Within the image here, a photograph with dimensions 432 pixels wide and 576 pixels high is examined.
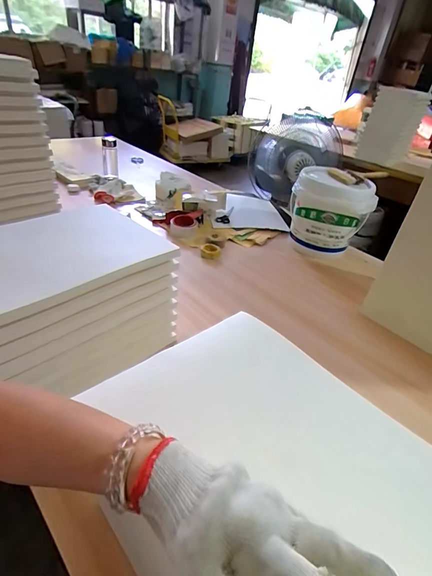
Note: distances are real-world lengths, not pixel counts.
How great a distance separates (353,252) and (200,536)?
43.50 inches

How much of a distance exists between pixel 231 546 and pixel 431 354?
769mm

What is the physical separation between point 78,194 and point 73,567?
1254 mm

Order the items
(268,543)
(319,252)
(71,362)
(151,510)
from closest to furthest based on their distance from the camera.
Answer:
(268,543) < (151,510) < (71,362) < (319,252)

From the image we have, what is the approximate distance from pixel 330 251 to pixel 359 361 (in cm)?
47.4

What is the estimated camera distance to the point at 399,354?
76.7cm

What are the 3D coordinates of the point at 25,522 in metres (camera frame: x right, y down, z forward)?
(-0.627, 0.773, 1.086)

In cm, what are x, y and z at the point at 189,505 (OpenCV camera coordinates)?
(-1.8, 14.8, 22.3)

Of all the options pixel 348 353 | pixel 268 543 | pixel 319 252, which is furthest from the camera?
pixel 319 252

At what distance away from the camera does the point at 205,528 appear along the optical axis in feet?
0.682

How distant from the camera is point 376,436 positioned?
34.1cm

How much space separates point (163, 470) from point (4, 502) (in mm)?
1251

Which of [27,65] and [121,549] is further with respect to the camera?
[27,65]

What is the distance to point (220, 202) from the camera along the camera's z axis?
1.263 m

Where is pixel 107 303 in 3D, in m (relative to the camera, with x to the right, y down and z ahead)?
(-0.186, 0.027, 0.566)

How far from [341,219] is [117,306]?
77.7 cm

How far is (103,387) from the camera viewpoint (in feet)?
1.204

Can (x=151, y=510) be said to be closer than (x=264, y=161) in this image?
Yes

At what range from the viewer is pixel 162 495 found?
0.761ft

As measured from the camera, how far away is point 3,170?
90.1 centimetres

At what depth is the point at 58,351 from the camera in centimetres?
54.2

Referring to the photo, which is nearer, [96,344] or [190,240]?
[96,344]

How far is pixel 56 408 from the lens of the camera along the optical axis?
29.0 cm
